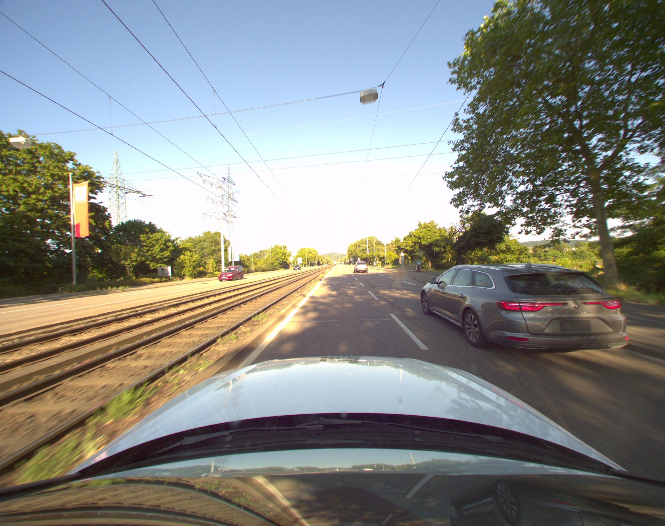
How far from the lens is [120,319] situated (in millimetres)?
8772

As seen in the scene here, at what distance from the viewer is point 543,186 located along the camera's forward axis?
10.5m

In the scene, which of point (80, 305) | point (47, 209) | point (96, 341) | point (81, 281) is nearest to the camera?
point (96, 341)

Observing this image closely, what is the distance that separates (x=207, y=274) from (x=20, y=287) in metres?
20.1

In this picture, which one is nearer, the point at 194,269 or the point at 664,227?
the point at 664,227

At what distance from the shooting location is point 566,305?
2995 mm

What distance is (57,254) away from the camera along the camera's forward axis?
23.7 metres

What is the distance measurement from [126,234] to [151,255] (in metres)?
4.36

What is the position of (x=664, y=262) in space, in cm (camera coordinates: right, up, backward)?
(2028, -4, -1543)

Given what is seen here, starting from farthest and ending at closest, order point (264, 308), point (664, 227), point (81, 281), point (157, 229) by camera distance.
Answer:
point (157, 229) > point (81, 281) > point (664, 227) > point (264, 308)

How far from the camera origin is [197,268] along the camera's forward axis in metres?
37.4

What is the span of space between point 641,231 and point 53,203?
46740 mm

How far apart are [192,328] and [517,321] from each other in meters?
7.46

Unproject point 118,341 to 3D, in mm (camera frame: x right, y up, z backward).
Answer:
(-4802, -1742, -5474)

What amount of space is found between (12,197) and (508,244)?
154 ft

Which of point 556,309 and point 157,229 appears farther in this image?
point 157,229

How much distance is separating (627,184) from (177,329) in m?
17.0

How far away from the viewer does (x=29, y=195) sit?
21.2 metres

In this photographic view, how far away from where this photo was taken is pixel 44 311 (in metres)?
11.4

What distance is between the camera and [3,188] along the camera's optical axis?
65.2 ft

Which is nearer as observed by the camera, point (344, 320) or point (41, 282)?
point (344, 320)

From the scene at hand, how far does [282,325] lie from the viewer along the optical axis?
6367 mm

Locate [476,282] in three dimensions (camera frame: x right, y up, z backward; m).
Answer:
(2.61, -0.39, -4.67)
